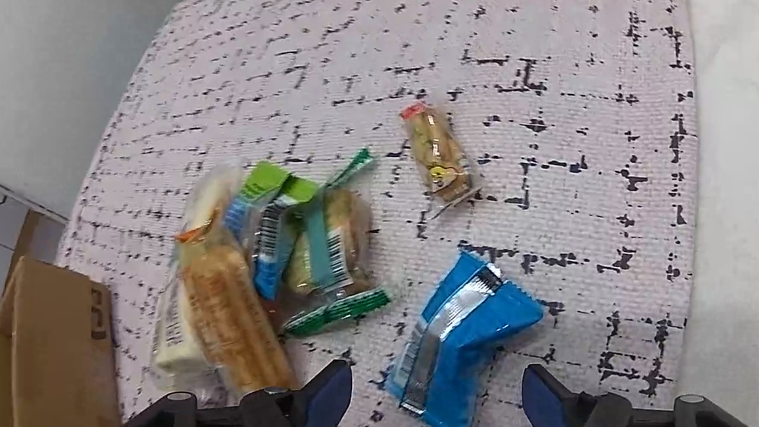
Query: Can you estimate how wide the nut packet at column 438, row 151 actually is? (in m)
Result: About 0.021 m.
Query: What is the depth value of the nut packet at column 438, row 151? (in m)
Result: I'd estimate 0.181 m.
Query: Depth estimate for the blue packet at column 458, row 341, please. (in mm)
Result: Roughly 150 mm from the viewpoint.
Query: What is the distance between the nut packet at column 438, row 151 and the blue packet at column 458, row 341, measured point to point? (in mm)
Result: Looks like 80 mm.
